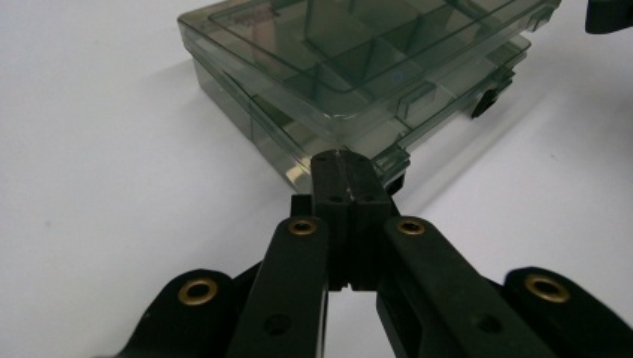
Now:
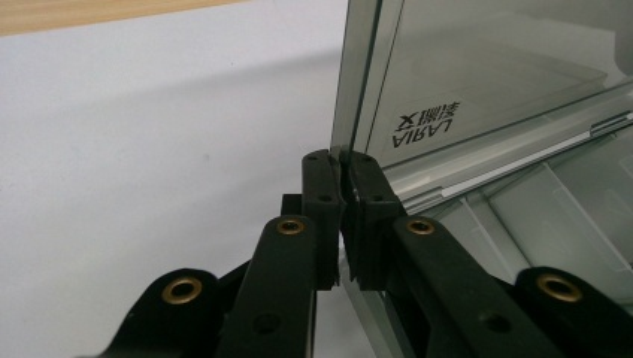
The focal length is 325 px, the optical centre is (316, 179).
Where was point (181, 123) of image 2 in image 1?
[73, 28]
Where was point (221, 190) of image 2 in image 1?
[111, 59]
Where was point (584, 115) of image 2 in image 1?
out of view
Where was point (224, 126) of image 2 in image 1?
[107, 26]
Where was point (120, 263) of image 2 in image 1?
[40, 104]
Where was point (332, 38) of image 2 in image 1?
out of view
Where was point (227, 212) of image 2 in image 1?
[117, 70]
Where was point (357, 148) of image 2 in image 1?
moved
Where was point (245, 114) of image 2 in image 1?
[123, 18]
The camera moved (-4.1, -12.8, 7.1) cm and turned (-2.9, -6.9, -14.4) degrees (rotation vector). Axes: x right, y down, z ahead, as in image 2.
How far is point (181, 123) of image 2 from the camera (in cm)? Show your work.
Match in image 1: (73, 28)
Lens distortion: small
With the camera's turn undone = (73, 28) rotated by (2.9, 6.9, 14.4) degrees = (167, -30)
Disparity in y = -30 - 123 = -153 px
Pixels from centre = -30 - 179 = -209 px
Depth = (focal length * move down - pixels from centre * move ahead) / disparity = (325 * (-12.8) - (-209) * 7.1) / (-153) = (-4160 - (-1483.9)) / (-153) = -2676.1 / (-153) = 17.5 cm
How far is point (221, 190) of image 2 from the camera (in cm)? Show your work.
Match in image 1: (111, 59)
Lens distortion: small
With the camera's turn undone = (111, 59) rotated by (2.9, 6.9, 14.4) degrees = (194, 7)
Disparity in y = 7 - 190 = -183 px
Pixels from centre = 7 - 179 = -172 px
Depth = (focal length * move down - pixels from centre * move ahead) / disparity = (325 * (-12.8) - (-172) * 7.1) / (-183) = (-4160 - (-1221.2)) / (-183) = -2938.8 / (-183) = 16.1 cm
